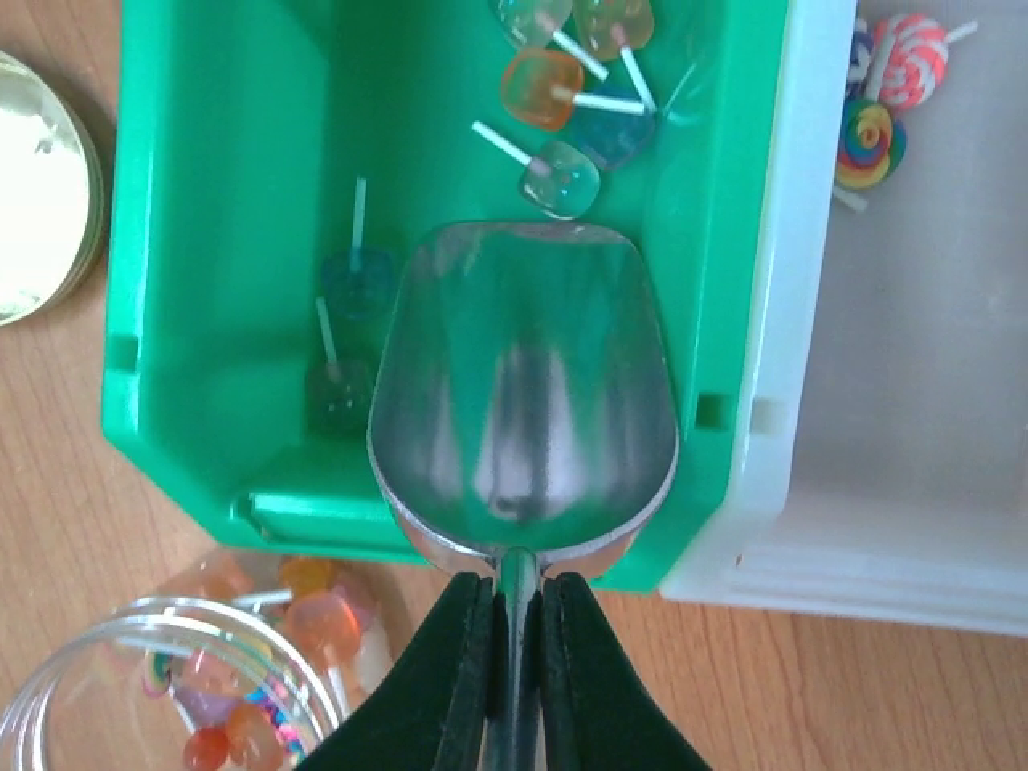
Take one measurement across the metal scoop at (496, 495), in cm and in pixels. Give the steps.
Physical size: about 5.1 cm
Edge pixels: (395, 514), (675, 462)
Apparent size = sqrt((675 - 395)^2 + (514 - 462)^2) = 285 px
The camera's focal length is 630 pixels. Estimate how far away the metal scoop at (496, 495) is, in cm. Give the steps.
Depth = focal length * physical size / apparent size = 630 * 5.1 / 285 = 11.3 cm
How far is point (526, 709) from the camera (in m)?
0.078
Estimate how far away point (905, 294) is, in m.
0.185
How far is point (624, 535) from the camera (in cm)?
10.8
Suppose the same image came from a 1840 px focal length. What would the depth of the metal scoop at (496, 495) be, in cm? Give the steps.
Depth = focal length * physical size / apparent size = 1840 * 5.1 / 285 = 32.9 cm
